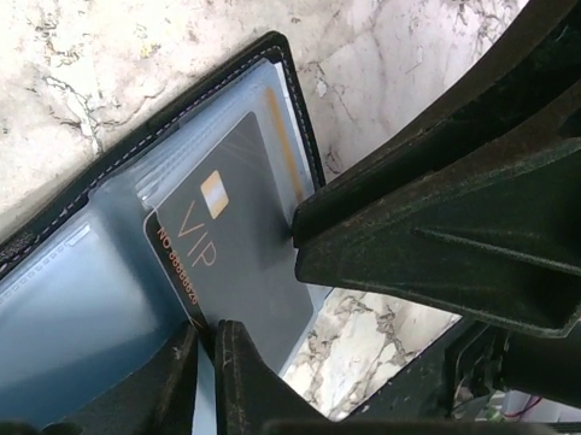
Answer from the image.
[INFO] the dark grey credit card at column 218, row 235 along-axis offset from the gripper tips: 0.020 m
[INFO] the dark grey credit card at column 218, row 235 lateral position vs fingertips: 0.003 m to the right
